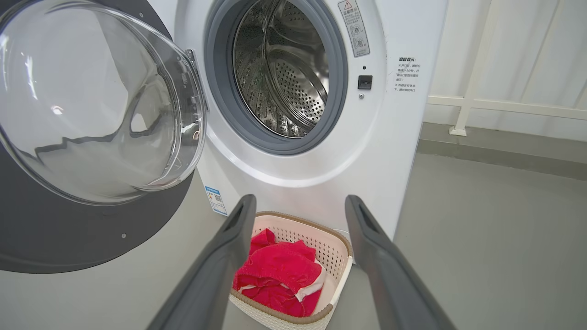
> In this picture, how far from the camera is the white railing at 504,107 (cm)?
about 98.5 cm
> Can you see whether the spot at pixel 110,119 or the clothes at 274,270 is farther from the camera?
the clothes at 274,270
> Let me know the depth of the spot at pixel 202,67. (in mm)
about 520 mm
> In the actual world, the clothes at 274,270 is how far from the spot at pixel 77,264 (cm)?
about 33.0 cm
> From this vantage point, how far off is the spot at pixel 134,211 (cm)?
about 38.3 cm
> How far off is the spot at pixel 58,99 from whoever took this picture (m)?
about 0.261 m
